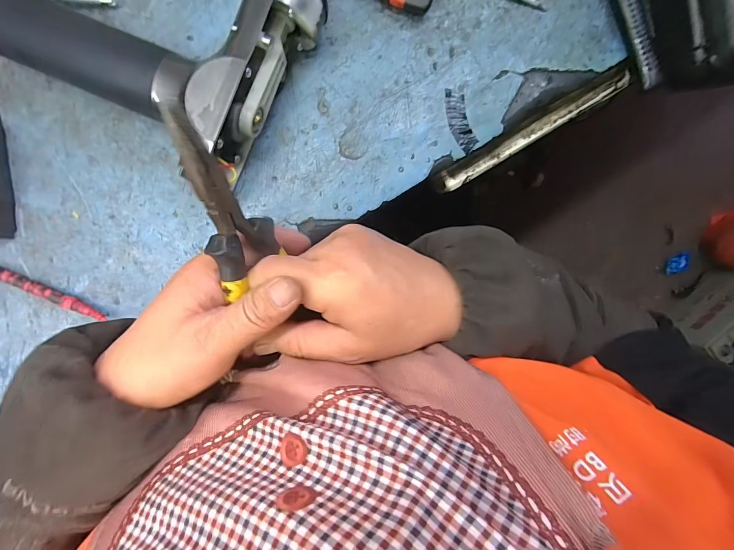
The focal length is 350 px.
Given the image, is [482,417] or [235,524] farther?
[482,417]

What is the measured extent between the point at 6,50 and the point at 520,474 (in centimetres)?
42.3

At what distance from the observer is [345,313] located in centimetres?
20.6

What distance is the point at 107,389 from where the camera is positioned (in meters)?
0.194

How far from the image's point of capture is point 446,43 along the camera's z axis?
1.018ft

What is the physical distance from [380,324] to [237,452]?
10.4cm

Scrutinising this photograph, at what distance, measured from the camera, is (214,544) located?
5.89 inches

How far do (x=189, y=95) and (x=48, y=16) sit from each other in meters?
0.110

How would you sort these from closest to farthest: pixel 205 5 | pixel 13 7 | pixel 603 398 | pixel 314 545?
pixel 314 545, pixel 603 398, pixel 13 7, pixel 205 5

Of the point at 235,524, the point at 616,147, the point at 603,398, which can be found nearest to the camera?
the point at 235,524

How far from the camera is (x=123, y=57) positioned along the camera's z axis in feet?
0.813

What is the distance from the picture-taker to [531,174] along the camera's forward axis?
1.131 metres

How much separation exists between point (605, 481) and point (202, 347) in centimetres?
20.6

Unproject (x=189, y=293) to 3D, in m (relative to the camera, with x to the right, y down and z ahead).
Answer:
(-0.103, 0.011, 0.206)

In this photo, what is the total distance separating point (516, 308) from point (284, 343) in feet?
0.497

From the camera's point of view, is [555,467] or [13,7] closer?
[555,467]

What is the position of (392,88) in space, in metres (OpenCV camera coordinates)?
(0.022, -0.163, 0.308)

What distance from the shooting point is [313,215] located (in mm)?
310

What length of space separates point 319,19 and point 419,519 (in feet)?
1.026

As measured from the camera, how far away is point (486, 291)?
0.226 m

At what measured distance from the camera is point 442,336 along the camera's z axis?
0.242m

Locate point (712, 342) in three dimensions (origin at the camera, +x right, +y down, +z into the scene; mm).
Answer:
(993, 194, 1017)

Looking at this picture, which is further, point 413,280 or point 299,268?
point 413,280
